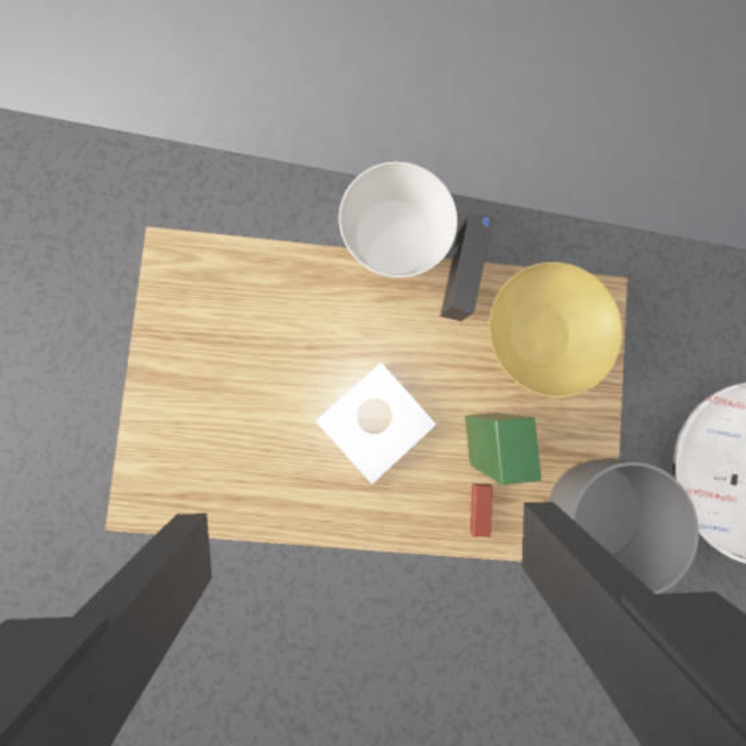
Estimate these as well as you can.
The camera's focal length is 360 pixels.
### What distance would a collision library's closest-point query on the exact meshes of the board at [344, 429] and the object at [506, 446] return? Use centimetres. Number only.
3.3

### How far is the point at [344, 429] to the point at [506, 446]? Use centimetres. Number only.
15.5

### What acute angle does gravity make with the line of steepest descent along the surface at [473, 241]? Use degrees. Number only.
90

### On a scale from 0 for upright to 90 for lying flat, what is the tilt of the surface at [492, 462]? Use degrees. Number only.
0

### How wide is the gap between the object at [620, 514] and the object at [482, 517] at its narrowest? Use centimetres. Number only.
5.7

